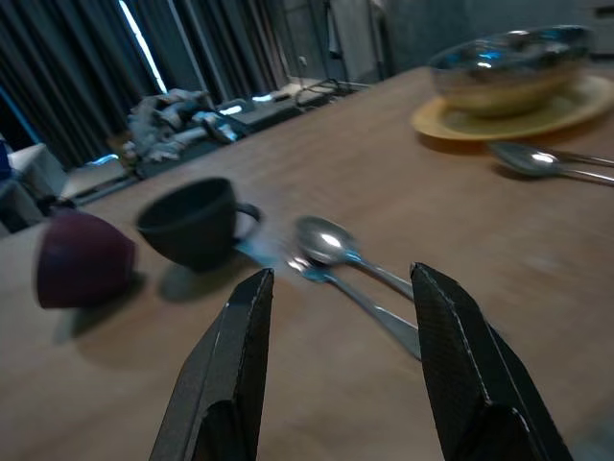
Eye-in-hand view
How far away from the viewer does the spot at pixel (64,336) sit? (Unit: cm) around 33.9 cm
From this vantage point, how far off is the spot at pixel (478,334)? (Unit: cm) around 7.5 cm
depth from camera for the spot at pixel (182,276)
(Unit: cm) around 36.8 cm
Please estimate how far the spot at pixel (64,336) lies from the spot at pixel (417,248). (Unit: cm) around 30.9 cm
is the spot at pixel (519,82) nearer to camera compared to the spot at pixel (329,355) no
